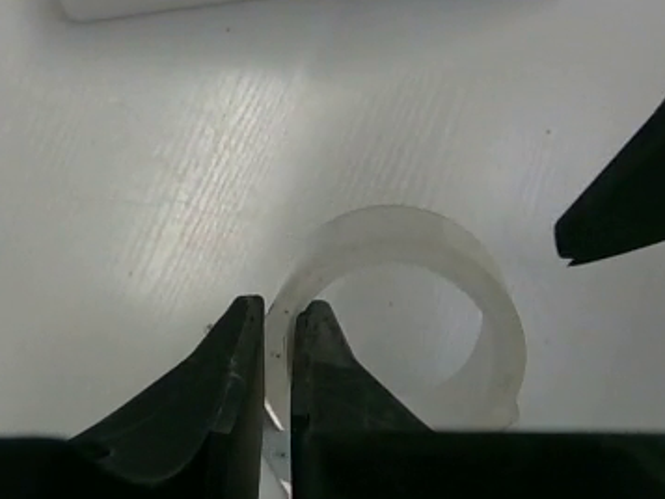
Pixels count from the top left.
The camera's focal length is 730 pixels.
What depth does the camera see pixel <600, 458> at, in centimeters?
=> Somewhere near 3.4 cm.
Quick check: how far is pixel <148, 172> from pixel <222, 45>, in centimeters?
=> Just about 7.7 cm.
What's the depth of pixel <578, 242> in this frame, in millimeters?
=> Looks like 175 mm.
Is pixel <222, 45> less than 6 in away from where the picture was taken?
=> No.
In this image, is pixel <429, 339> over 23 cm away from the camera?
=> Yes.
